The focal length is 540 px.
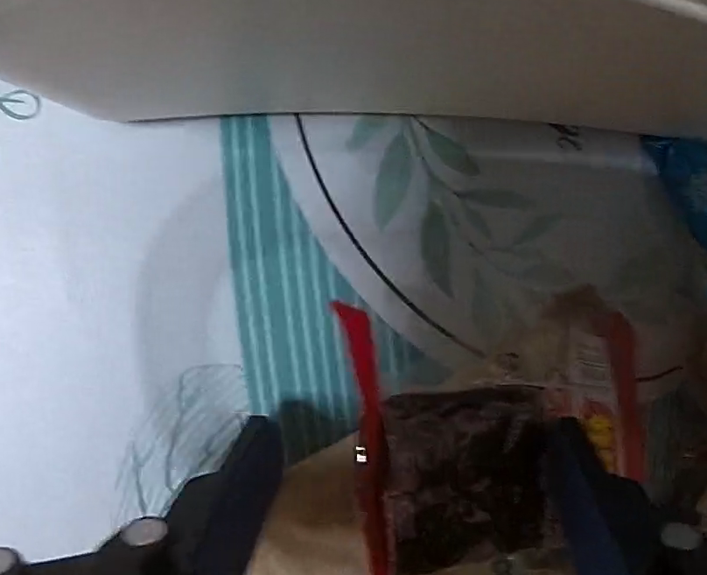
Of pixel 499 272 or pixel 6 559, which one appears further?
pixel 499 272

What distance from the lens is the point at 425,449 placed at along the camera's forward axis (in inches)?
4.03

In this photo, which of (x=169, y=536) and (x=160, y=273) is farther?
(x=160, y=273)

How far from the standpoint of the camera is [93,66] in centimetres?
7.2

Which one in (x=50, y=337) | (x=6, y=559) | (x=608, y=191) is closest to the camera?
(x=6, y=559)

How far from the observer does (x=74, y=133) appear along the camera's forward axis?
0.391 ft

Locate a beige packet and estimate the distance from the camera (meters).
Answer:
[304, 558], 0.113 meters

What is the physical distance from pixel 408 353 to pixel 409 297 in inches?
0.55

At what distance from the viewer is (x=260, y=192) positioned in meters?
0.13

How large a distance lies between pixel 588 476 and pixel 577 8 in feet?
0.25

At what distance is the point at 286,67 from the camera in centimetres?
8.6

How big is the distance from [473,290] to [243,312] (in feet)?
0.19

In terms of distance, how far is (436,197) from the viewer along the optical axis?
0.13 metres

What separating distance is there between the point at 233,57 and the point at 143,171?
0.06 meters

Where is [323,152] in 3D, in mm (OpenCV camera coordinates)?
(-8, -33, 129)

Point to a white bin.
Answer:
[409, 51]

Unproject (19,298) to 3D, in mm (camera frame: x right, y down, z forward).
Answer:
(-85, 2, 119)

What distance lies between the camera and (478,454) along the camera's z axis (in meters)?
0.10

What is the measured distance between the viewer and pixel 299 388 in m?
0.13
